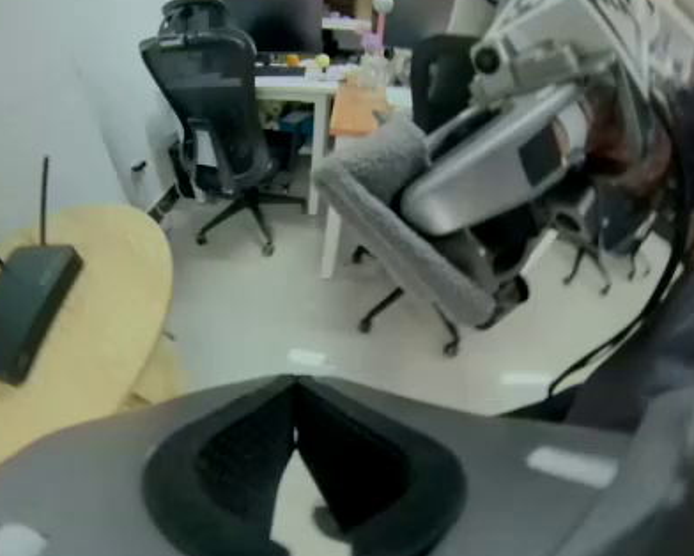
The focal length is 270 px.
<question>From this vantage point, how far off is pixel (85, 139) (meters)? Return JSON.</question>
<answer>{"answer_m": 0.525}</answer>
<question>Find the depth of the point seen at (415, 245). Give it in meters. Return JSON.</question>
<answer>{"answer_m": 0.095}</answer>
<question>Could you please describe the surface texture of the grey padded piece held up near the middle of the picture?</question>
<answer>Soft and fuzzy</answer>
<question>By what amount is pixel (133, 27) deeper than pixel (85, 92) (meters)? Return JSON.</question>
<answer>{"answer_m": 0.196}</answer>
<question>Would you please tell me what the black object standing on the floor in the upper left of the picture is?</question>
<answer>It is an office chair with a wheeled base.</answer>
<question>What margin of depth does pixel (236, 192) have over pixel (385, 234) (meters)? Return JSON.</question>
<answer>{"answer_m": 0.941}</answer>
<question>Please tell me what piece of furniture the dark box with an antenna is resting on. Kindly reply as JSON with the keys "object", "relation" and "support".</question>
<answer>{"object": "dark box with an antenna", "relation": "on", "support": "light wooden table"}</answer>
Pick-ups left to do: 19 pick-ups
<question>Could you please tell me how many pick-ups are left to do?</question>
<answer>There are 19 pick-ups left to do.</answer>
